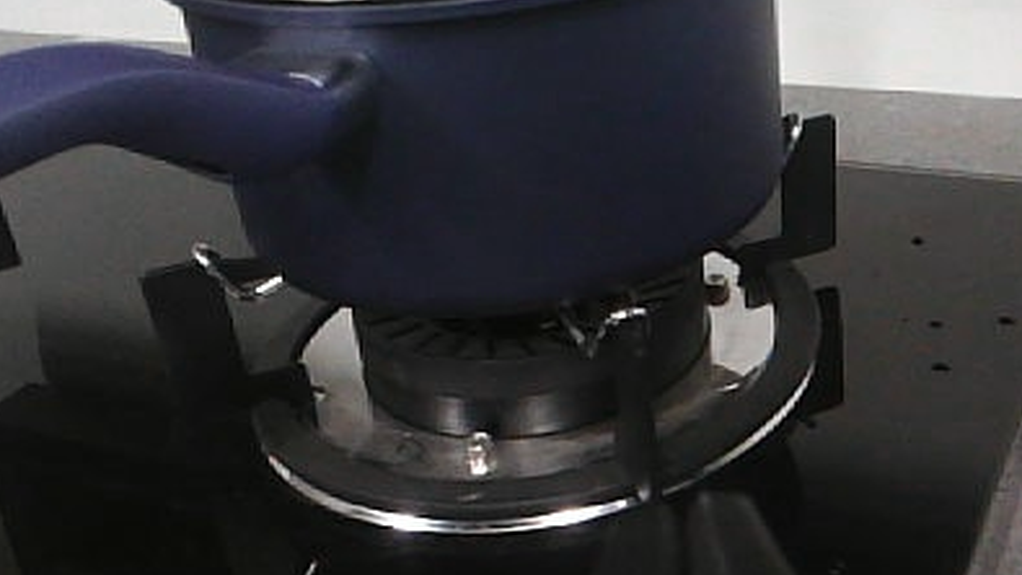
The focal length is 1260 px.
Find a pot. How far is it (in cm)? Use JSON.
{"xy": [479, 84], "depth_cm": 28.4}
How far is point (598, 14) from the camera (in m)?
0.285
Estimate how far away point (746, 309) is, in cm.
41.0
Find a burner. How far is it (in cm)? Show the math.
Location: (518, 374)
Edge pixels: (364, 385), (705, 336)
Span in the image = √((705 − 364)² + (385 − 336)²) = 345 px
Real span ≈ 10.1 cm
Depth = focal length × real span / span in the image = 1260 × 10.1 / 345 = 36.9 cm
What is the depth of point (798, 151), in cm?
40.8
